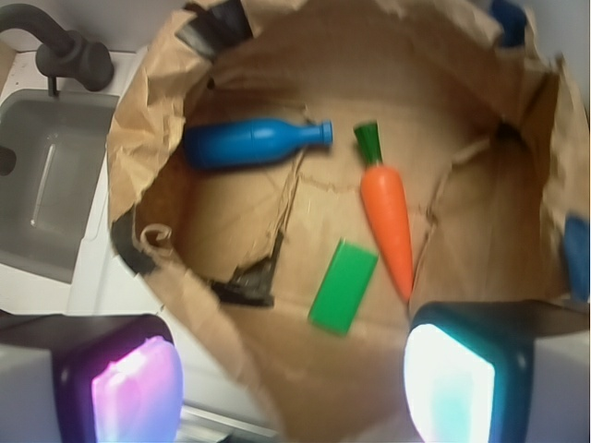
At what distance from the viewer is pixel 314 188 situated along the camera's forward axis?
0.780ft

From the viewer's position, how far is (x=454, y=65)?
19.0 cm

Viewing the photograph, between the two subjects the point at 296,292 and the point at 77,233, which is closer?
the point at 296,292

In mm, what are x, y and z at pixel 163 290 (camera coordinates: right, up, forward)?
(-48, -26, 124)

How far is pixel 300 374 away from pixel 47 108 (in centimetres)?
37.8

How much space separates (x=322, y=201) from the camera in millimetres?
236

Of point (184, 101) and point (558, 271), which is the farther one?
point (184, 101)

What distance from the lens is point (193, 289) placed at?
118 mm

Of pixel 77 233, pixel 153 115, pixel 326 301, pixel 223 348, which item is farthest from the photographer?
pixel 77 233

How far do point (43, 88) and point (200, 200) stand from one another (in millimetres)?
251

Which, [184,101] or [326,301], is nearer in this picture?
[184,101]

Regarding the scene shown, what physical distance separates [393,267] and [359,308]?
1.58 inches

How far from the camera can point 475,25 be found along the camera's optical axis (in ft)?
0.522

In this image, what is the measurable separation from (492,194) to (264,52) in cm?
20.2

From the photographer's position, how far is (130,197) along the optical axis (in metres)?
0.130

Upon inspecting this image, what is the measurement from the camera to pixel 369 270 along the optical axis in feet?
0.698

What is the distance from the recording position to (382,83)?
0.766 feet

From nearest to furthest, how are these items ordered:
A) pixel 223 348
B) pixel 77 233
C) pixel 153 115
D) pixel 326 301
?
pixel 223 348 < pixel 153 115 < pixel 326 301 < pixel 77 233

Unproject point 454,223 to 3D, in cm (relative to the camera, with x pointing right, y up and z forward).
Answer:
(12.9, 0.2, 22.2)

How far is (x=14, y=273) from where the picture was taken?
290 millimetres

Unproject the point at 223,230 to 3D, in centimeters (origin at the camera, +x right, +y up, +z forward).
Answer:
(-4.5, -0.3, 24.2)

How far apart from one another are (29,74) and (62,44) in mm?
127

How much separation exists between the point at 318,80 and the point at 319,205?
0.100 m
